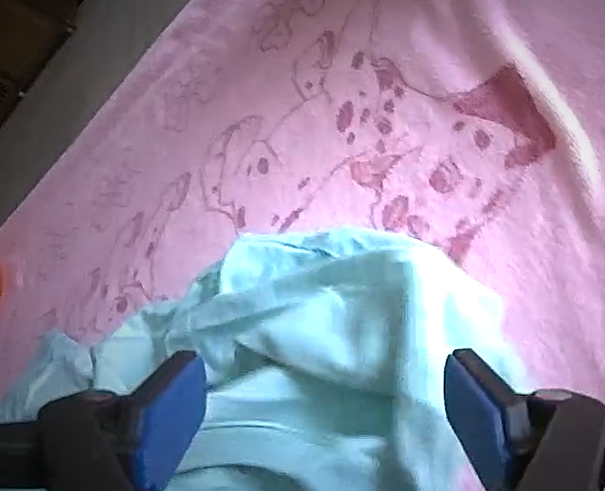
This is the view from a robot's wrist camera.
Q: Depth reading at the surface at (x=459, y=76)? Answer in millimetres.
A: 301 millimeters.
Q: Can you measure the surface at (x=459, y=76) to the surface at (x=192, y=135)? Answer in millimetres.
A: 219 millimeters.
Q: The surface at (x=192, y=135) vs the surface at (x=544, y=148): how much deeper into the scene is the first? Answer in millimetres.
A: 209 millimeters.
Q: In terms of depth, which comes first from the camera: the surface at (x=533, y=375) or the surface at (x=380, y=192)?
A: The surface at (x=533, y=375).
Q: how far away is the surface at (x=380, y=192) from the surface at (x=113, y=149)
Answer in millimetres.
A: 315 millimeters.
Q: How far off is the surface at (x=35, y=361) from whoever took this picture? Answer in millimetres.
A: 501 millimeters.
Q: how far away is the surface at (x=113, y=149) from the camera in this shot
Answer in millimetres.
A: 554 millimeters.
